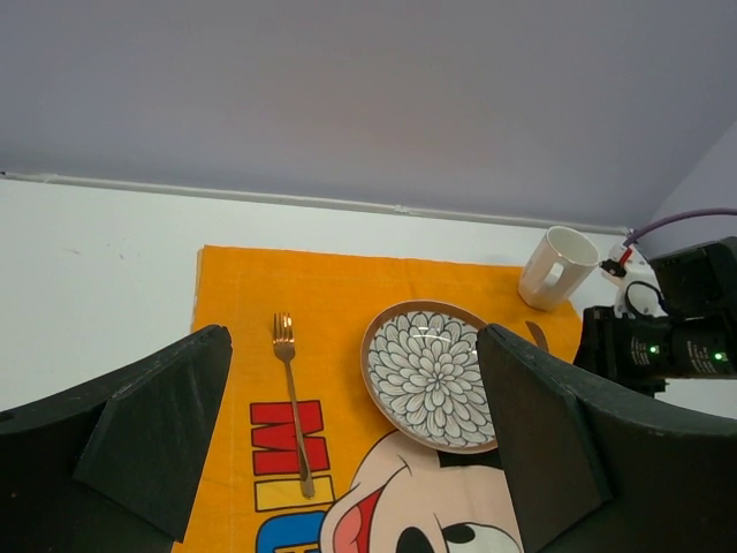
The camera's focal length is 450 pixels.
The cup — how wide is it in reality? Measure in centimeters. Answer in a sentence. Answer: That'd be about 7.7 centimetres.
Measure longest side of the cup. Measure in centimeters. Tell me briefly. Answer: Estimated 12.6 centimetres.
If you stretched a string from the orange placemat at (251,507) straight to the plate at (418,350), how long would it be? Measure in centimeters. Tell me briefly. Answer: Just about 26.0 centimetres.
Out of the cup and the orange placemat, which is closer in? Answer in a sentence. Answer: The orange placemat is closer to the camera.
